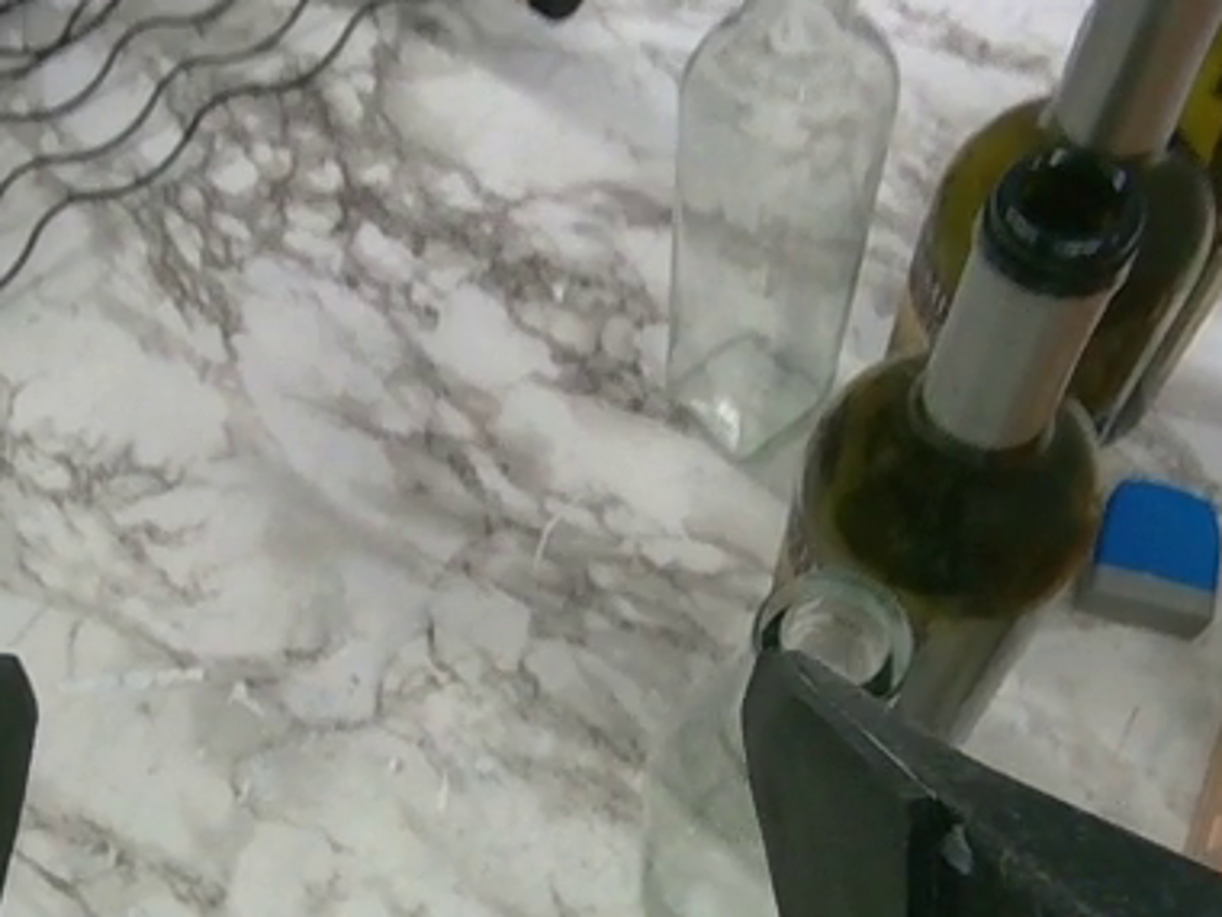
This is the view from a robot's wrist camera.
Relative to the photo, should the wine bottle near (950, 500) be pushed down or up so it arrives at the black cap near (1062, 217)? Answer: Up
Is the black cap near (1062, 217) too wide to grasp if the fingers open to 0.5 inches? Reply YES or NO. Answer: YES
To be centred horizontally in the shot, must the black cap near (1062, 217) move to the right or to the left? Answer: Left
